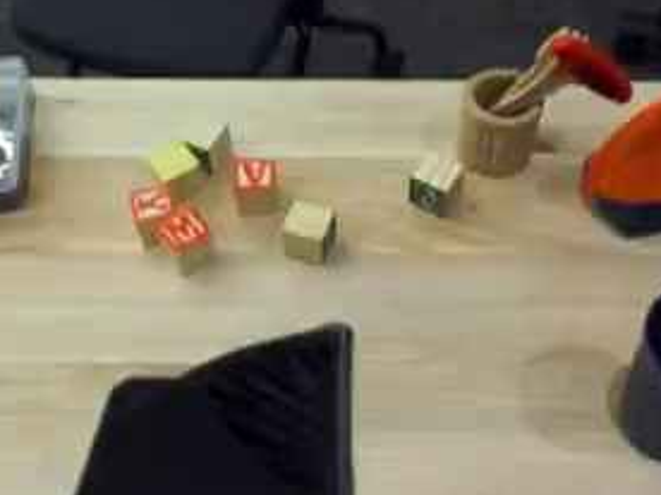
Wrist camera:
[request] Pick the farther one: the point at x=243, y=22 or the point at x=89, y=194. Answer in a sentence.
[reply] Looking at the point at x=243, y=22 and the point at x=89, y=194, the one further back is the point at x=243, y=22.
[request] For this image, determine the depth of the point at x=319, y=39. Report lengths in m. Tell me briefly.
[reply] The depth of the point at x=319, y=39 is 2.064 m.
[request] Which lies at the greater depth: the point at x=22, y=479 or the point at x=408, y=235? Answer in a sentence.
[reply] Of the point at x=22, y=479 and the point at x=408, y=235, the more distant from the viewpoint is the point at x=408, y=235.
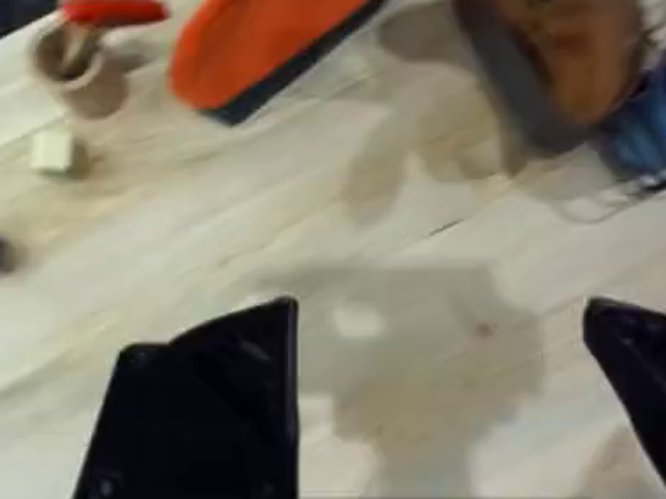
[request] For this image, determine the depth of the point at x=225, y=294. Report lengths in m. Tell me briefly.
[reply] The depth of the point at x=225, y=294 is 0.500 m.
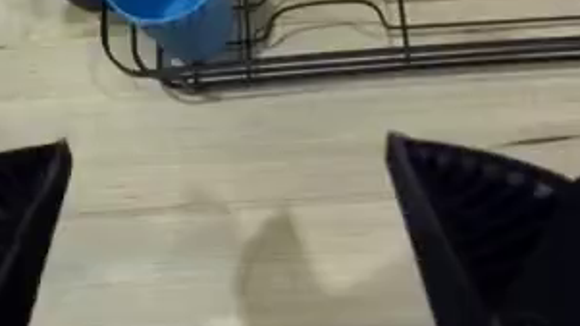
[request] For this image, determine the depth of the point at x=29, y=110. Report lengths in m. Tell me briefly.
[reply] The depth of the point at x=29, y=110 is 0.509 m.
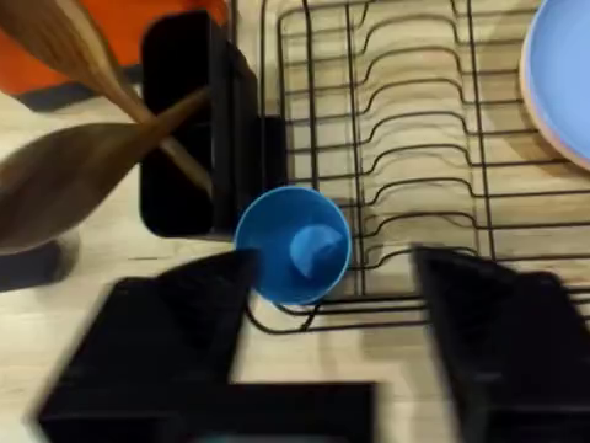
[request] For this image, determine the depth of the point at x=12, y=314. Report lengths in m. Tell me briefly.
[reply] The depth of the point at x=12, y=314 is 0.454 m.
